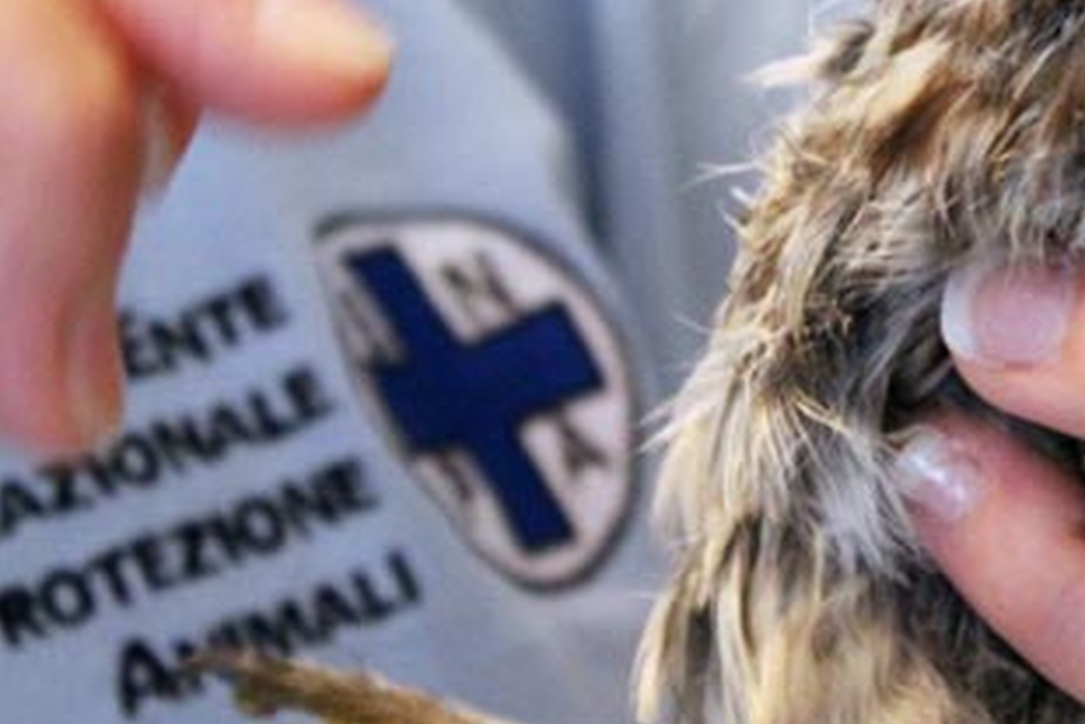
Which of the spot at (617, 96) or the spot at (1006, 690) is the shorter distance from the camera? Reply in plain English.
The spot at (1006, 690) sits closer.
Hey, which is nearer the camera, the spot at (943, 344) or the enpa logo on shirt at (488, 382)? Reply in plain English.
The spot at (943, 344) is the nearer one.
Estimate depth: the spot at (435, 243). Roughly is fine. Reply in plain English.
Roughly 55 cm.
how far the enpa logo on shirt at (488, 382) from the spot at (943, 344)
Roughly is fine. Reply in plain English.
That's roughly 9 cm.
